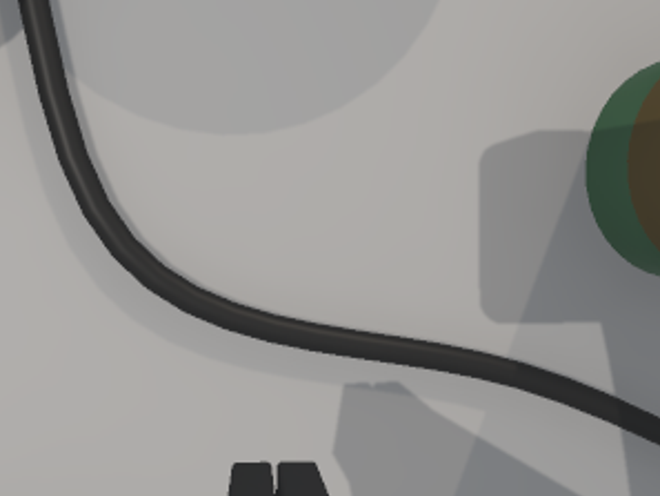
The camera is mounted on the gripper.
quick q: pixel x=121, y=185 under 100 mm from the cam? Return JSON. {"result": false}
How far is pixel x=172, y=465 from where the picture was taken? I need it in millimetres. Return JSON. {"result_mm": 188}
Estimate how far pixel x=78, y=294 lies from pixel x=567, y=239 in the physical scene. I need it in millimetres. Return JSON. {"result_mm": 111}
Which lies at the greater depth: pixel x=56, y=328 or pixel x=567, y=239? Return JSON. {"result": "pixel x=567, y=239"}
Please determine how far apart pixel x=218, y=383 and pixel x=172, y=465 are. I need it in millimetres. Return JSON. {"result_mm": 20}
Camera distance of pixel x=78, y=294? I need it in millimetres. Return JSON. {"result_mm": 183}
